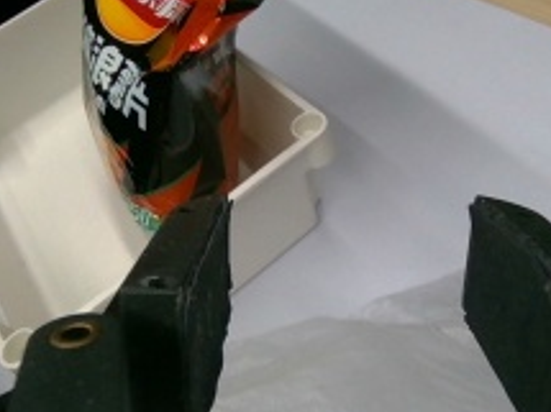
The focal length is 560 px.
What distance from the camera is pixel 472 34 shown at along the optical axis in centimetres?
40.2

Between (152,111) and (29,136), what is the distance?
0.270m

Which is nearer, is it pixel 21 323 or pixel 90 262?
pixel 21 323

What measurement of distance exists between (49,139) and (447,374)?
37.0 centimetres

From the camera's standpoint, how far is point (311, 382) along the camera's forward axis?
0.294 meters

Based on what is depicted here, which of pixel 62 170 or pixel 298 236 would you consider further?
pixel 62 170

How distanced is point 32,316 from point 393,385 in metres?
0.219

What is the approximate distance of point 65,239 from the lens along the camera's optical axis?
402 mm

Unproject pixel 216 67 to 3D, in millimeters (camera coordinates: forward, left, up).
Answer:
(272, 29, 68)

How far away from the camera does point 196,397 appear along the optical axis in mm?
76

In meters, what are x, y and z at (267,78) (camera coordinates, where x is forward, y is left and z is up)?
(0.315, 0.004, 0.073)

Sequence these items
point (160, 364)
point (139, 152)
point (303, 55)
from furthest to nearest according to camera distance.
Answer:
point (303, 55), point (139, 152), point (160, 364)

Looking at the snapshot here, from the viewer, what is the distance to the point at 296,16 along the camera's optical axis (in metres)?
0.478

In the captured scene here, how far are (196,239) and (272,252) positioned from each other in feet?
0.817

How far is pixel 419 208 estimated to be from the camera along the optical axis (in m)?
0.332

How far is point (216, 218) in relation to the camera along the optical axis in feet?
0.307

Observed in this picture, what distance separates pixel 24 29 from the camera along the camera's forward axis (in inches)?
17.62

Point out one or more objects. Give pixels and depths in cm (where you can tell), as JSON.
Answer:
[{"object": "crumpled clear plastic bag", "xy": [354, 397]}, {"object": "orange-and-black chip bag", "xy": [155, 52], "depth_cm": 26.8}, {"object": "white tray", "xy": [8, 167], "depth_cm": 46.8}]
